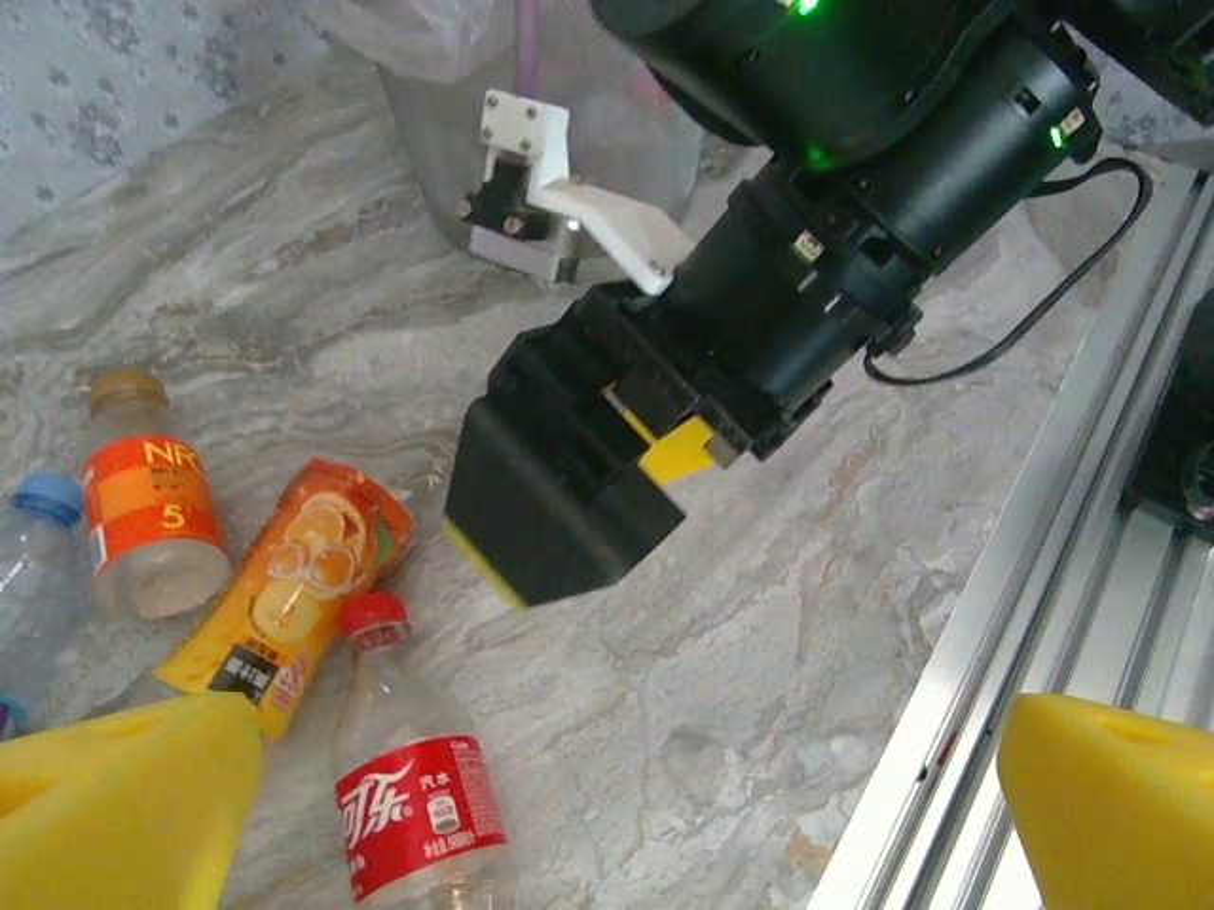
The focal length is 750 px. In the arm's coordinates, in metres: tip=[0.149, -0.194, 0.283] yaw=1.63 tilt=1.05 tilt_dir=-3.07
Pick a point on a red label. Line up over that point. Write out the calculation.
Red label: at (422, 806)
Where the gripper would land: (643, 896)
Error right in the picture: about -0.084 m
Error up in the picture: about 0.025 m
Picture right, in the arm's axes = (cos(yaw), sin(yaw)) = (cos(1.63), sin(1.63)) = (-0.059, 0.998)
Picture up, in the arm's axes = (-sin(yaw), cos(yaw)) = (-0.998, -0.059)
Move = error right * picture right + error up * picture up = -0.084 * (-0.059, 0.998) + 0.025 * (-0.998, -0.059) = (-0.020, -0.085) m
Target = tip + move = (0.149, -0.194) + (-0.020, -0.085) = (0.129, -0.279) m
Length of the move = sqrt((-0.020)^2 + (-0.085)^2) = 0.087 m
Lined up before the move (within 0.02 m)? 0.087 >= 0.02, so no
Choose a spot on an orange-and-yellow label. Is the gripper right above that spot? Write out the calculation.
Orange-and-yellow label: at (287, 590)
Where the gripper would land: (643, 896)
Error right in the picture: about -0.159 m
Error up in the picture: about 0.116 m
Picture right, in the arm's axes = (cos(yaw), sin(yaw)) = (cos(1.63), sin(1.63)) = (-0.059, 0.998)
Picture up, in the arm's axes = (-sin(yaw), cos(yaw)) = (-0.998, -0.059)
Move = error right * picture right + error up * picture up = -0.159 * (-0.059, 0.998) + 0.116 * (-0.998, -0.059) = (-0.106, -0.166) m
Target = tip + move = (0.149, -0.194) + (-0.106, -0.166) = (0.043, -0.360) m
Length of the move = sqrt((-0.106)^2 + (-0.166)^2) = 0.197 m
Lined up (within 0.02 m)? 0.197 >= 0.02, so no
